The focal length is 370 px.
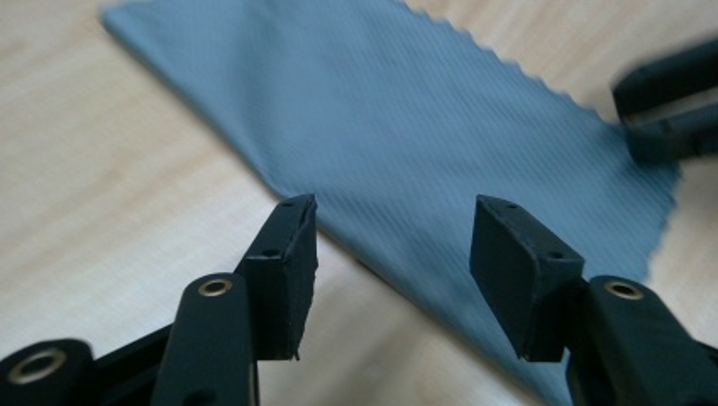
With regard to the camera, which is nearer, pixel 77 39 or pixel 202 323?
pixel 202 323

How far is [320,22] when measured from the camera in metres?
0.185

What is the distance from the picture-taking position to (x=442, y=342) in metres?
0.114

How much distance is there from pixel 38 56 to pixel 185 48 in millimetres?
64

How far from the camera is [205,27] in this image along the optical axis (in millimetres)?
180

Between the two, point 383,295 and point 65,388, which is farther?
point 383,295

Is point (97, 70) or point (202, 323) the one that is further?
point (97, 70)

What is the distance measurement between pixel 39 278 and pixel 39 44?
119 millimetres

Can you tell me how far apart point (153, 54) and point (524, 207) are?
0.574 ft

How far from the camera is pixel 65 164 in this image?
0.457 ft

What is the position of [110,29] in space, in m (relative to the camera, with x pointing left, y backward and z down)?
(0.120, -0.176, -0.084)

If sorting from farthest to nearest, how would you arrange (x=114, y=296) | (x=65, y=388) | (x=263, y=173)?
(x=263, y=173) > (x=114, y=296) > (x=65, y=388)

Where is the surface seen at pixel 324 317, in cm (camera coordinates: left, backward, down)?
(1.1, -11.6, 3.6)

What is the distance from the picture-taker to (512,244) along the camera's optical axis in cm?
7.6

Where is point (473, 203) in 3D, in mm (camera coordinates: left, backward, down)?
(-42, -137, 0)

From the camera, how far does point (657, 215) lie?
0.139 metres

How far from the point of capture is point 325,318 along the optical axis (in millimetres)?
116

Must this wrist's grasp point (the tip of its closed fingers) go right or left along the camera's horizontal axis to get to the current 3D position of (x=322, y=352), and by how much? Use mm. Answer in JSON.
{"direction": "left", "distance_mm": 21}

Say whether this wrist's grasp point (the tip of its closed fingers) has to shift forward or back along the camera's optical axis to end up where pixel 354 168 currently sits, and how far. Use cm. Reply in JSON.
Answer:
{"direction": "forward", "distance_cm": 2.7}

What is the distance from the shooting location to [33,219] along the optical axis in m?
0.128

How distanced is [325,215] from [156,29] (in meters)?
0.133

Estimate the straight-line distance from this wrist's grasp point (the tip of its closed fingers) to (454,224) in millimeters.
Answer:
32

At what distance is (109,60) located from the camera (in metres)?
0.167

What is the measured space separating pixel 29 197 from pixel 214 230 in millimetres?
70

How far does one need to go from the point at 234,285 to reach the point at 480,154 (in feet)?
0.368

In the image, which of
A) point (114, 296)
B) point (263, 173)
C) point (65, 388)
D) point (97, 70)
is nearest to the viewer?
point (65, 388)

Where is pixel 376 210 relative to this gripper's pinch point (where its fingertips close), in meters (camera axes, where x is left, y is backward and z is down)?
(0.003, -0.020, -0.005)
